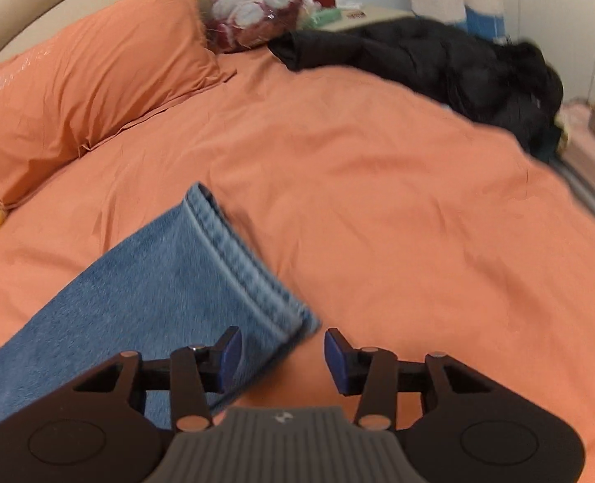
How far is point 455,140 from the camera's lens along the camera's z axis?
0.920ft

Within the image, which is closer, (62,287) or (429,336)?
(429,336)

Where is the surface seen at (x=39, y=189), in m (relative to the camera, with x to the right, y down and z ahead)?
(-0.547, -0.124, 0.481)

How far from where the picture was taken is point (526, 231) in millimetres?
204

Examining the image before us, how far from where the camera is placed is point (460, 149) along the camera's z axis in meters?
0.271

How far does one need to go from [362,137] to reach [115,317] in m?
0.292

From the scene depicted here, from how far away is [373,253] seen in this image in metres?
0.225

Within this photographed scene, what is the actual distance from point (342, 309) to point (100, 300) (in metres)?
0.218

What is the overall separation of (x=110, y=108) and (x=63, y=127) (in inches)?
4.33

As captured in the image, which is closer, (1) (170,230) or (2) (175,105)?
(1) (170,230)

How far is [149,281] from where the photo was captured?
0.791 ft

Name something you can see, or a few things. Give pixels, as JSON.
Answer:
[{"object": "leg hem", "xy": [244, 267]}]

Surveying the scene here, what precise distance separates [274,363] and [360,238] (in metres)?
0.114

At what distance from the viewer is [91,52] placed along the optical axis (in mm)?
425

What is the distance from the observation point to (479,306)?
182 millimetres

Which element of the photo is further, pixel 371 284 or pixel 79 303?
pixel 79 303

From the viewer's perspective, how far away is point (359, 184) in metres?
0.267

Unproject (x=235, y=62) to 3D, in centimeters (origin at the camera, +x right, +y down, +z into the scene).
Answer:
(-12.4, -37.3, 55.2)
